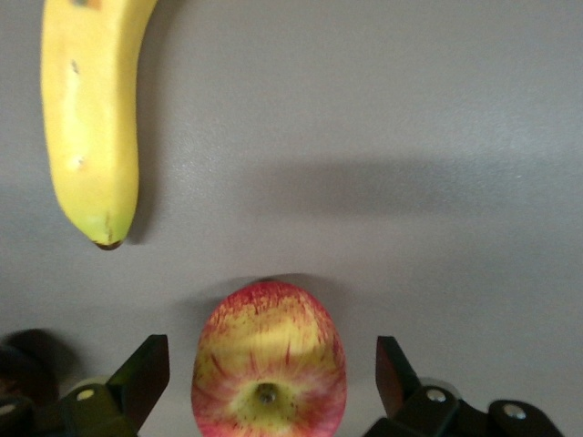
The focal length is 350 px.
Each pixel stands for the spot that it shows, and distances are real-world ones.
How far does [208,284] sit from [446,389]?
0.130 meters

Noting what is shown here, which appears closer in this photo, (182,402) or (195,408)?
(195,408)

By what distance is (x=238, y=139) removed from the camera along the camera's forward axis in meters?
0.186

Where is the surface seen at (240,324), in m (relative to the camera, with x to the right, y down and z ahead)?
(-0.022, 0.041, 0.142)

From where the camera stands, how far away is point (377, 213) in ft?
0.630

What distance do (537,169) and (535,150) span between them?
11 mm

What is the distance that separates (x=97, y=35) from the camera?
0.145 m

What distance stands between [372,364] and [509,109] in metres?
0.159

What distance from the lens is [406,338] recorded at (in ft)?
0.660

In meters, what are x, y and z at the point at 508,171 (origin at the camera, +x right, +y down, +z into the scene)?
(0.117, -0.028, 0.190)

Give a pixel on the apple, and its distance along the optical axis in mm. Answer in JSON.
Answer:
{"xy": [270, 360], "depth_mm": 134}

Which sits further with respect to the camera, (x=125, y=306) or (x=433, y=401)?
(x=125, y=306)

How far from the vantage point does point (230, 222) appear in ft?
0.629

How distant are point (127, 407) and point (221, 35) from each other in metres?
0.170

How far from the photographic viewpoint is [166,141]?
18.7cm

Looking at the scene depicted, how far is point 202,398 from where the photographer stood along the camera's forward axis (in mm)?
137

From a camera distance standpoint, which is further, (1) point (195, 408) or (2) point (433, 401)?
(1) point (195, 408)

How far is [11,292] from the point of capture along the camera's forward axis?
0.194 m
